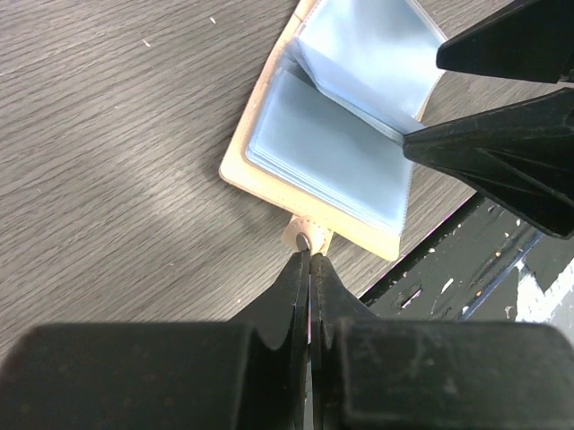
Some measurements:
I need to know which of the black base rail @ (464, 269) and the point at (409, 176) is farther from the camera.
The black base rail @ (464, 269)
Which one is less deep in the scene, the point at (463, 184) or the point at (82, 60)?
The point at (82, 60)
The point at (365, 245) is how far from the camera?
19.9 cm
Give an estimate of the distance between the black base rail @ (464, 269) and the point at (365, 245).
11.5 cm
Find the distance between the point at (8, 62) and the point at (82, 60).
2.6 cm
If I'm looking through this camera, how far away is the point at (8, 62)?
16.0 cm
